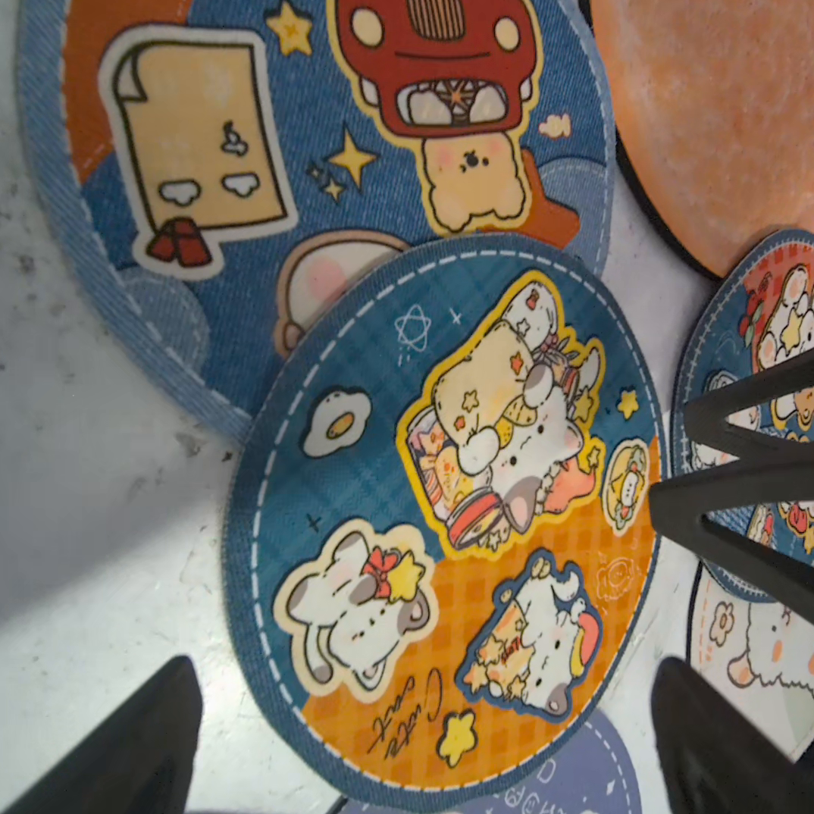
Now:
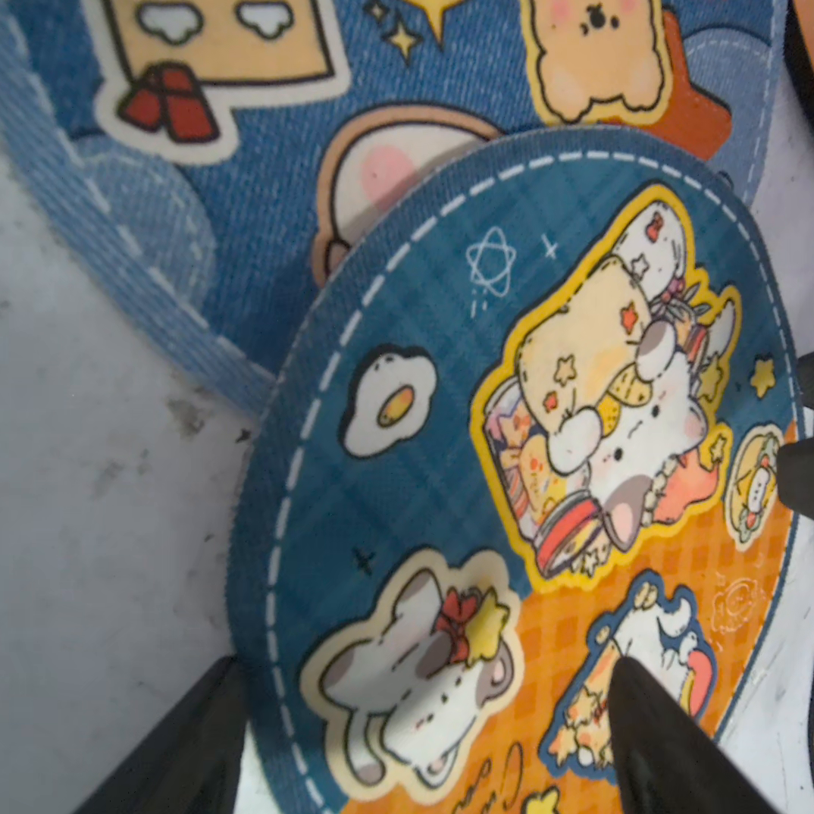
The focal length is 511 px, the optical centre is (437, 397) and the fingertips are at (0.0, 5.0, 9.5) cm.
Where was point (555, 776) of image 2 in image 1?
[471, 701]
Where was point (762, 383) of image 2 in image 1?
[628, 408]
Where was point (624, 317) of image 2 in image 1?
[513, 362]
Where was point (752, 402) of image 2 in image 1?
[621, 422]
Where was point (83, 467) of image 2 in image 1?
[120, 481]
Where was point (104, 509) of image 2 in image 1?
[134, 507]
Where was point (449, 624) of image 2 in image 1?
[375, 571]
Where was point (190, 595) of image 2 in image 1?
[191, 567]
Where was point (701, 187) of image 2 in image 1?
[567, 270]
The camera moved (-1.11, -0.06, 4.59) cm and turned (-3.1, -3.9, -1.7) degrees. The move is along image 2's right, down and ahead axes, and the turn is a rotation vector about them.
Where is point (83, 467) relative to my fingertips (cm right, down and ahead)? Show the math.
In image 1: (120, 481)
Lens distortion: small
Without the rotation = (120, 481) rotated by (3.1, 3.9, 1.7) degrees = (166, 442)
Shift in x = 166 - 83 = 83 px
Pixels from centre = 166 - 437 = -271 px
Depth = (focal length * move right - pixels from centre * move ahead) / shift = (511 * (-1.11) - (-271) * 4.59) / 83 = (-567.21 - (-1243.89)) / 83 = 676.68 / 83 = 8.2 cm
Right of the camera = (x - centre x) * depth / focal length = (83 - 437) * 8.2 / 511 = -5.7 cm
Down from the camera = (y - centre y) * depth / focal length = (467 - 397) * 8.2 / 511 = 1.1 cm
From the fingertips = (right, down, depth) - fingertips = (-5.7, 1.1, 8.2) - (0.0, 5.0, 9.5) = (-5.7, -3.9, -1.3) cm
Between the fingers? no
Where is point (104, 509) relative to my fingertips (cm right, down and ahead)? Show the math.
In image 1: (134, 507)
Lens distortion: small
Without the rotation = (134, 507) rotated by (3.1, 3.9, 1.7) degrees = (179, 467)
Shift in x = 179 - 104 = 75 px
Pixels from centre = 179 - 437 = -258 px
Depth = (focal length * move right - pixels from centre * move ahead) / shift = (511 * (-1.11) - (-258) * 4.59) / 75 = (-567.21 - (-1184.22)) / 75 = 617.01 / 75 = 8.2 cm
Right of the camera = (x - centre x) * depth / focal length = (104 - 437) * 8.2 / 511 = -5.3 cm
Down from the camera = (y - centre y) * depth / focal length = (509 - 397) * 8.2 / 511 = 1.8 cm
From the fingertips = (right, down, depth) - fingertips = (-5.3, 1.8, 8.2) - (0.0, 5.0, 9.5) = (-5.3, -3.2, -1.3) cm
Between the fingers? no
